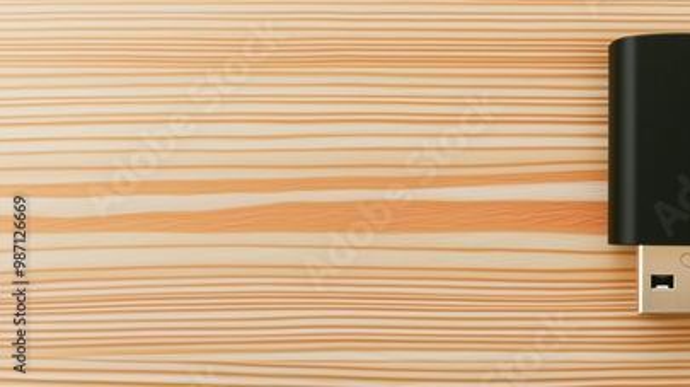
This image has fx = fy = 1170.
<question>What is the depth value of the metal usb connector at pixel (687,278)? Give it in inches. Format: JSON</question>
<answer>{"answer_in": 5.8}</answer>
<question>What is the depth value of point (345,208)? Give it in inches. Format: JSON</question>
<answer>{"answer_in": 5.9}</answer>
<question>What is the depth value of the black usb drive at pixel (687,164)? Give it in inches. Format: JSON</question>
<answer>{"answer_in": 5.6}</answer>
<question>What is the depth value of point (651,292)? Give it in inches. Format: JSON</question>
<answer>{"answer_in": 5.8}</answer>
<question>What is the depth value of point (264,186)? Give it in inches. Format: JSON</question>
<answer>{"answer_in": 5.9}</answer>
